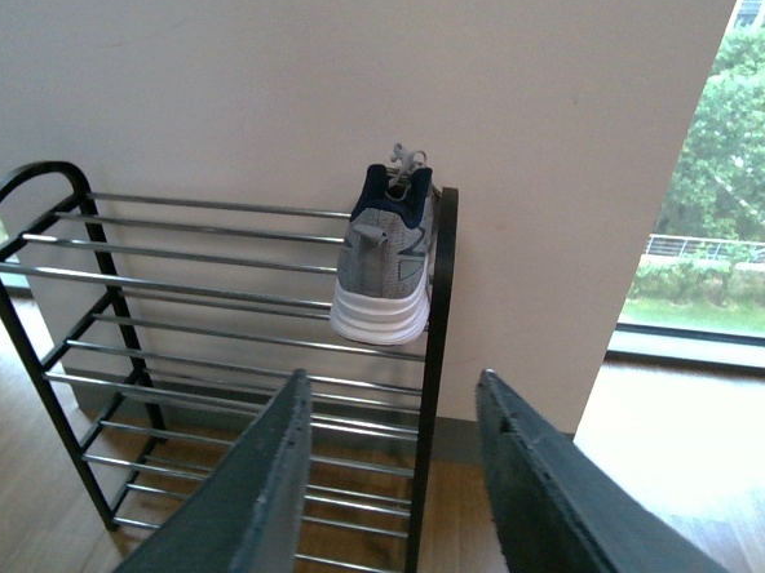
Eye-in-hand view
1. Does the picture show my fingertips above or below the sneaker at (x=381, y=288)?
below
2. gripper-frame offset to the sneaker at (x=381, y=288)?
right by 1.4cm, down by 13.4cm, forward by 24.8cm
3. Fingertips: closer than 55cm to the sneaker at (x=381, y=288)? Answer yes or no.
yes
